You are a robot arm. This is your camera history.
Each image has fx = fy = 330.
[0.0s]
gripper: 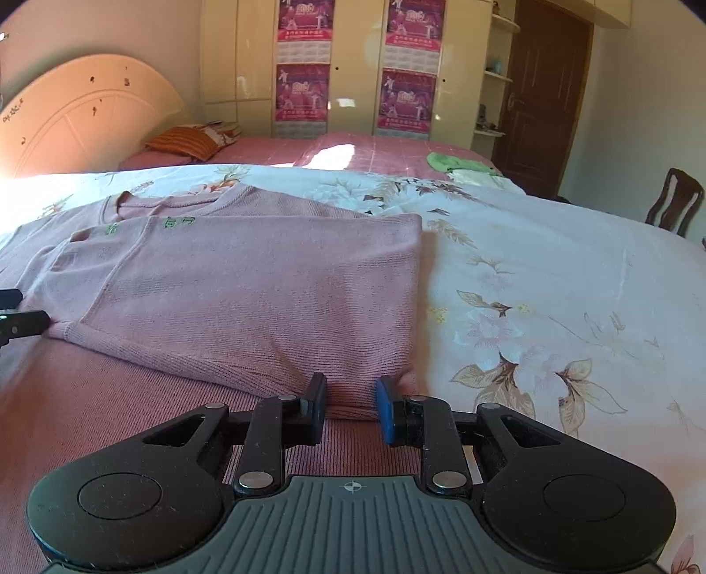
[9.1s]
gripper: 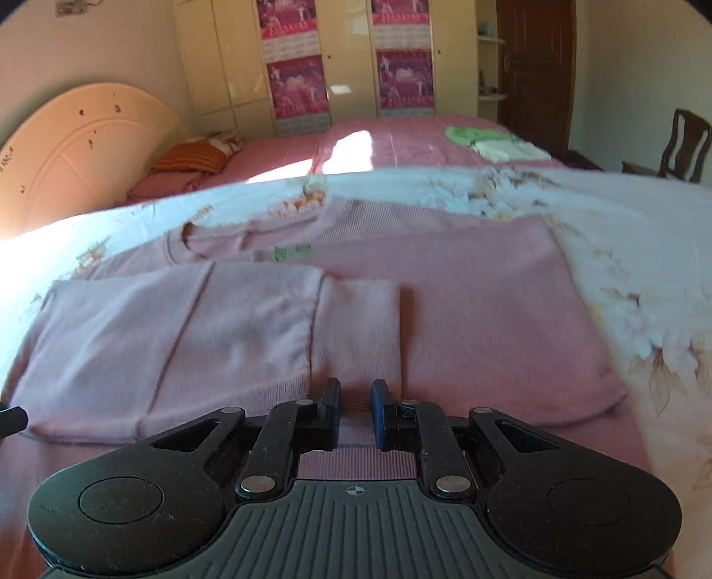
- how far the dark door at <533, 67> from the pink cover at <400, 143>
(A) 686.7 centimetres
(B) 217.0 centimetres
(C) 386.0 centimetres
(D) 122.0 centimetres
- B
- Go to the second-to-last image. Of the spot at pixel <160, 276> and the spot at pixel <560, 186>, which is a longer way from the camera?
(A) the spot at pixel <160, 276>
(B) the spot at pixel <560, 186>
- B
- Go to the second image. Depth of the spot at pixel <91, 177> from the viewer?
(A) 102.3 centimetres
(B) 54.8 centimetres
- A
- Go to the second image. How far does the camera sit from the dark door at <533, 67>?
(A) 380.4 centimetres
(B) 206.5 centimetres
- B
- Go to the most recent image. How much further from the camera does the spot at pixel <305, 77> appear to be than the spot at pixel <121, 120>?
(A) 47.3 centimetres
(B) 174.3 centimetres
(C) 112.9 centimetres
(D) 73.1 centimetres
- D
